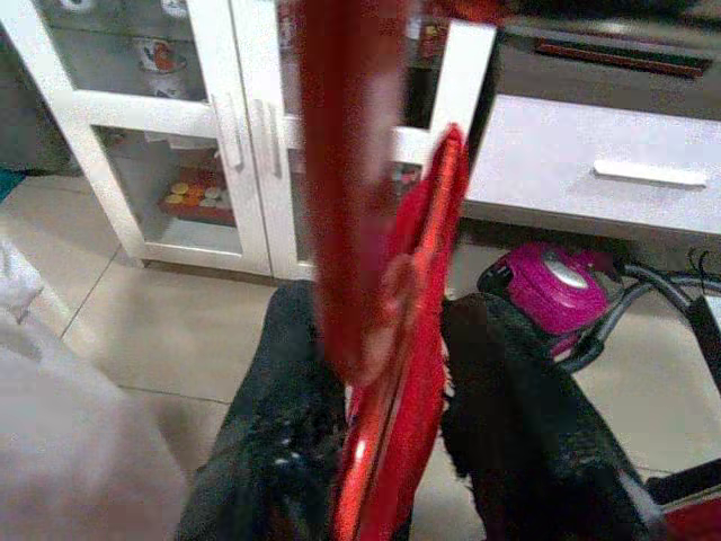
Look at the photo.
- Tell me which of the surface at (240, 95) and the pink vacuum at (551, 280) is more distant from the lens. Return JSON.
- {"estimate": "pink vacuum at (551, 280)"}
